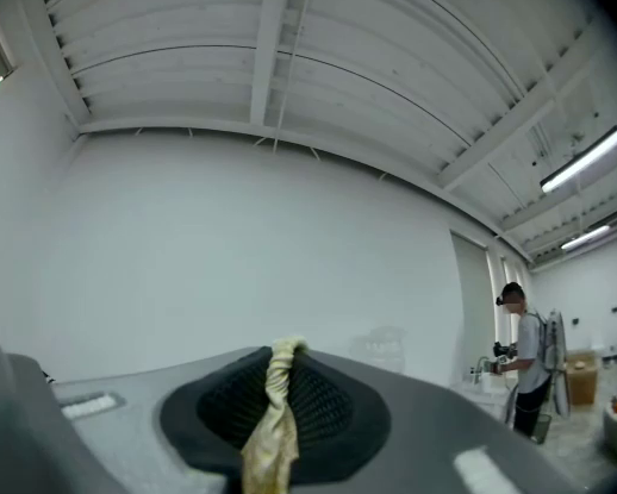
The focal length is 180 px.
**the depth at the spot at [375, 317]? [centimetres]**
Roughly 112.2 cm.

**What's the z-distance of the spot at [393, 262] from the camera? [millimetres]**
The depth is 1339 mm.

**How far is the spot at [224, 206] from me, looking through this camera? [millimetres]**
The camera is 1085 mm from the spot at [224, 206].

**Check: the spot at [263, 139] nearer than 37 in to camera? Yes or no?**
no

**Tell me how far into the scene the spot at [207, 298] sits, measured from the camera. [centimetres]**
It's roughly 85.2 cm from the lens.

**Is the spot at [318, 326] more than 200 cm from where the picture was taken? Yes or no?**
no

